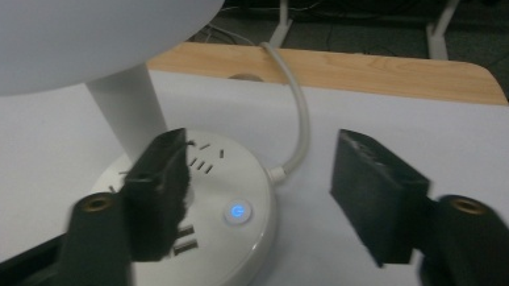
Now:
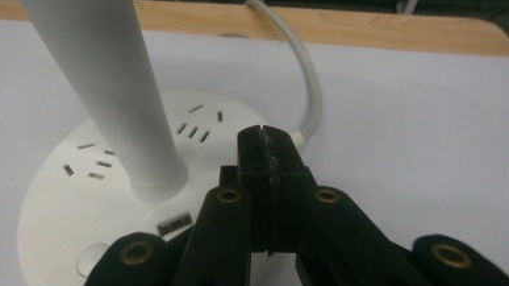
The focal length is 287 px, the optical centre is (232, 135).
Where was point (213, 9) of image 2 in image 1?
[232, 51]
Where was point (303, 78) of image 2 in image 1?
[297, 118]
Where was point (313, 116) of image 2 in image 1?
[299, 153]
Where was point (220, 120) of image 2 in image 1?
[221, 156]
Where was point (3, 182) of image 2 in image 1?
[64, 194]
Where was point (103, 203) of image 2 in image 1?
hidden
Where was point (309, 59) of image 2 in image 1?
[305, 102]
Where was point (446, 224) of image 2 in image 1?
hidden
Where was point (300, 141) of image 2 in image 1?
[280, 175]
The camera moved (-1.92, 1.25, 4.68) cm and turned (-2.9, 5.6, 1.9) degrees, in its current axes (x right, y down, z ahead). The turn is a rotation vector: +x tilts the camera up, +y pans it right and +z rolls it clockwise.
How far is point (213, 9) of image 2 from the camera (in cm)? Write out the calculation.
Match in image 1: (232, 51)
Lens distortion: small
Without the rotation = (232, 51) rotated by (2.9, -5.6, -1.9) degrees = (201, 35)
Shift in y = 35 − 9 = 26 px
Pixels from centre = 35 − 135 = -100 px
Depth = (focal length × move down − pixels from centre × move ahead) / shift = (287 × 1.25 − (-100) × 4.68) / 26 = (358.75 − (-468)) / 26 = 826.75 / 26 = 31.8 cm
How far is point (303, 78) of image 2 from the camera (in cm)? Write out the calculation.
Match in image 1: (297, 118)
Lens distortion: small
Without the rotation = (297, 118) rotated by (2.9, -5.6, -1.9) degrees = (267, 102)
Shift in x = 267 − 303 = -36 px
Pixels from centre = 267 − 232 = 35 px
Depth = (focal length × move right − pixels from centre × move ahead) / shift = (287 × (-1.92) − 35 × 4.68) / (-36) = (-551.04 − 163.8) / (-36) = -714.84 / (-36) = 19.9 cm
